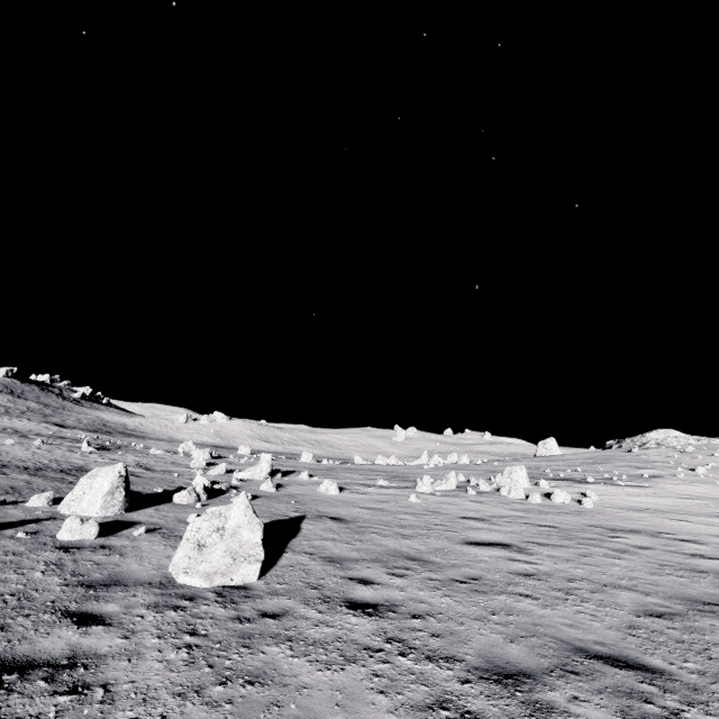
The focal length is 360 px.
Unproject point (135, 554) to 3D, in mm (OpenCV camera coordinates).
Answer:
(-4352, 3785, 6980)

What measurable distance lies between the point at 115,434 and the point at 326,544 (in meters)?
54.4

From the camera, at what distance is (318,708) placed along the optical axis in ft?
11.2

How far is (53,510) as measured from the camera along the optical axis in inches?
379

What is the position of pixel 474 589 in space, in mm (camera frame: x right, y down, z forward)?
(2126, 4241, 6637)

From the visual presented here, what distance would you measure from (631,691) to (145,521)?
10155mm

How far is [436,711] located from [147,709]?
8.79 feet

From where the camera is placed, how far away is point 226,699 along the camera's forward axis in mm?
3428

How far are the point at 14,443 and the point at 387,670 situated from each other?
99.3ft

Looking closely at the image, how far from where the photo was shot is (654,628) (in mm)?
5660

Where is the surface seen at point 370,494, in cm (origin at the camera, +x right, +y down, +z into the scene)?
(49, 622, 1652)

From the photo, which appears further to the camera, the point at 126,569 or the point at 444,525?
the point at 444,525

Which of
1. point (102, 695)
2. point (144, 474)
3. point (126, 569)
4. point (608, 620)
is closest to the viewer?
point (102, 695)

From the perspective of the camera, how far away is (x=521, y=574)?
7.62 meters

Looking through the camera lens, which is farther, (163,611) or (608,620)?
(608,620)

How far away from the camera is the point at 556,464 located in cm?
3080

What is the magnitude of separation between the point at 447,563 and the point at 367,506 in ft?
20.8

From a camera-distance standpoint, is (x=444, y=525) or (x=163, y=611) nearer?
(x=163, y=611)

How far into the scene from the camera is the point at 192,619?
479cm

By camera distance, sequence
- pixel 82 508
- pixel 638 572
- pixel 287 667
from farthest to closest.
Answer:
1. pixel 82 508
2. pixel 638 572
3. pixel 287 667

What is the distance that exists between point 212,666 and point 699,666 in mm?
6102

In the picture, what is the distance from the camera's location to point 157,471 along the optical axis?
63.9ft

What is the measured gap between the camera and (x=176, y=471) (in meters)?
20.2
